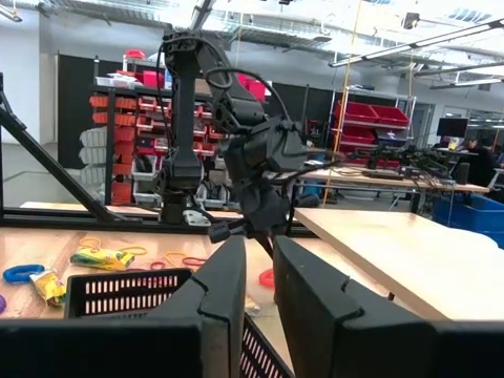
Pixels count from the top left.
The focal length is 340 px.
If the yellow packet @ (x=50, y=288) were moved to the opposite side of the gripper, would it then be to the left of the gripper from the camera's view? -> no
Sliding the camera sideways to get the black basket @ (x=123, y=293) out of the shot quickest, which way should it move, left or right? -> right
